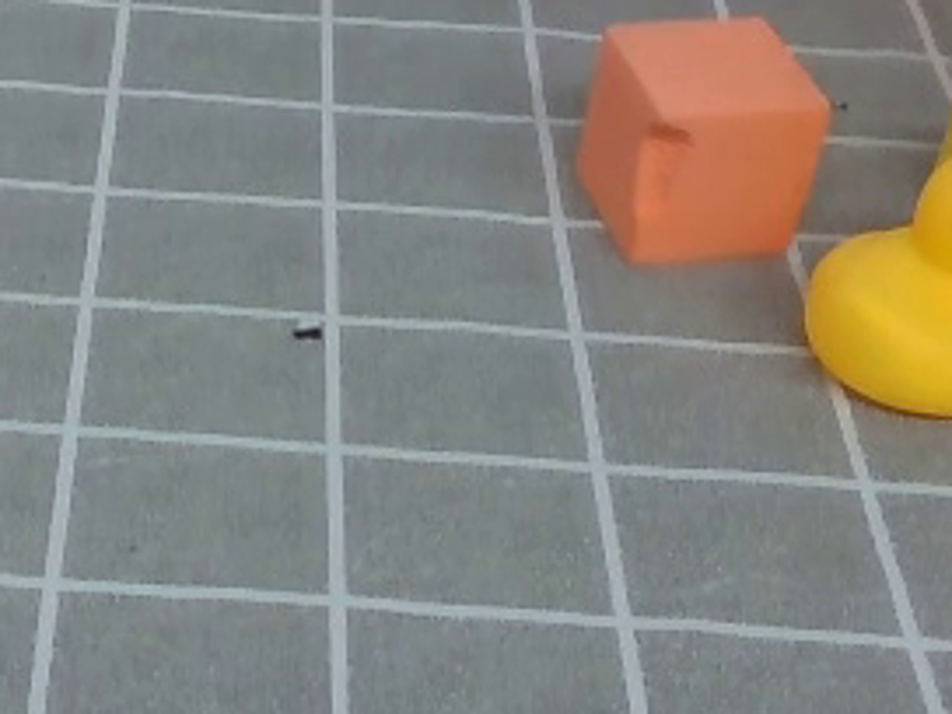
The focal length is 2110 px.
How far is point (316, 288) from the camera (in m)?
0.469
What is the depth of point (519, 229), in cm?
49.2
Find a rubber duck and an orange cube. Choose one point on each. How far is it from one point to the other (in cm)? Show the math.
Rubber duck: pixel (936, 320), depth ≈ 43.2 cm
Orange cube: pixel (701, 134), depth ≈ 46.0 cm
Difference across the image ≈ 5.8 cm
Depth difference = 46.0 − 43.2 = 2.8 cm
Total distance = √(difference across the image² + depth difference²) = √(5.8² + 2.8²) = 6.4 cm
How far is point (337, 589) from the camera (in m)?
0.396
